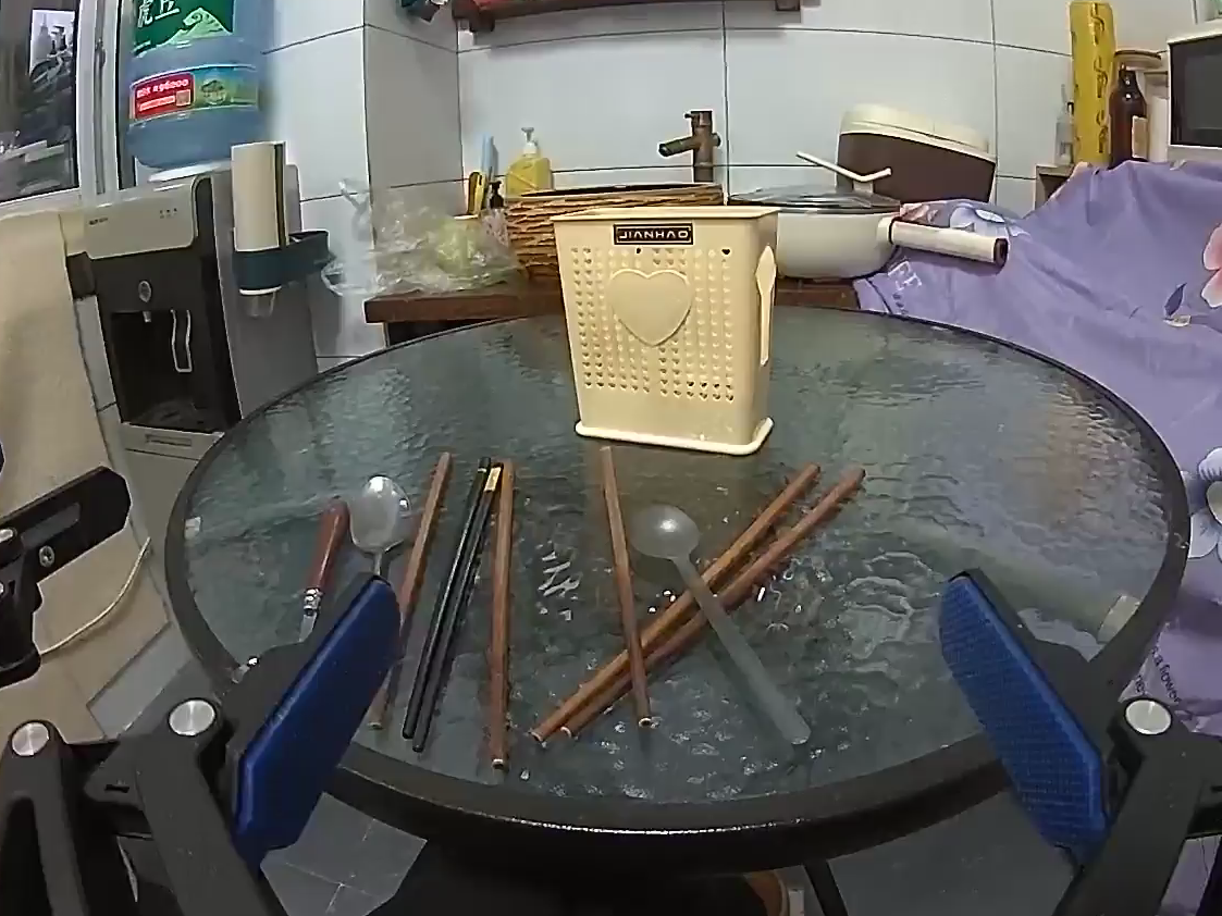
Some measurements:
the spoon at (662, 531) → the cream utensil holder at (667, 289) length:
16.0 cm
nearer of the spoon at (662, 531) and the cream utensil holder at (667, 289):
The spoon
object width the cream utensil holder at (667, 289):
13.7 cm
